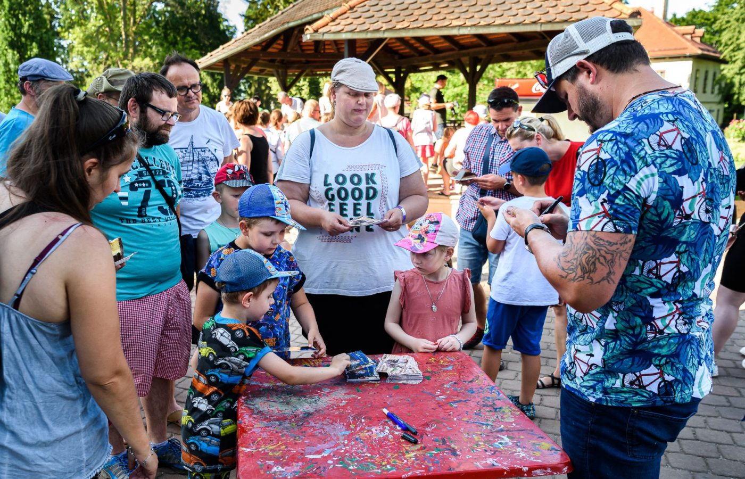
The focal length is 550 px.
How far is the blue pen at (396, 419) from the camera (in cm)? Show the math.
Opposite edges: (383, 408), (407, 429)
Actual span parallel to the image plane ≈ 10.7 cm
Span in pixels = √((407 − 383)² + (429 − 408)²) = 32 px
Depth = focal length × actual span / span in pixels = 550 × 10.7 / 32 = 183.9 cm
